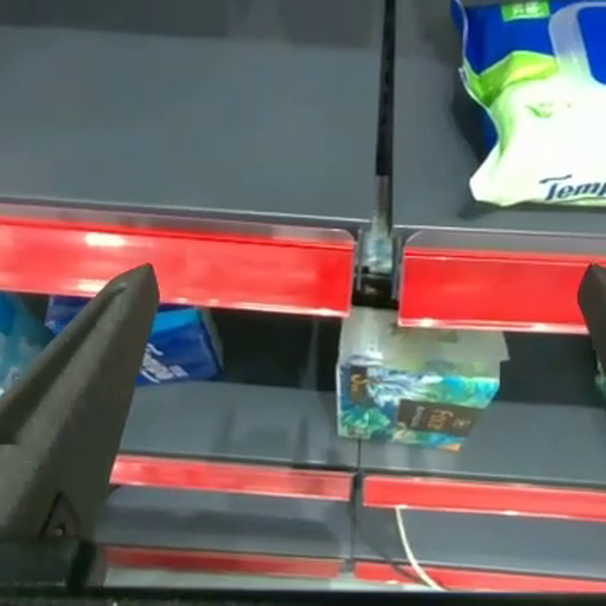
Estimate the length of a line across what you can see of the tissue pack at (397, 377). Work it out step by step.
Real size ~ 13.8 cm
Edge pixels: (338, 370), (497, 390)
Size in pixels = sqrt((497 - 338)**2 + (390 - 370)**2) = 160 px
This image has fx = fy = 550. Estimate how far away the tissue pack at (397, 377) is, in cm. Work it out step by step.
Depth = focal length * real size / size in pixels = 550 * 13.8 / 160 = 47.4 cm
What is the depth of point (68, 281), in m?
0.275
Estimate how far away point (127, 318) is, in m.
0.104
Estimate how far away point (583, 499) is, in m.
0.600
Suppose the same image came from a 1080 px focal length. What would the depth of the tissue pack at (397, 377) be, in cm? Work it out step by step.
Depth = focal length * real size / size in pixels = 1080 * 13.8 / 160 = 93.2 cm
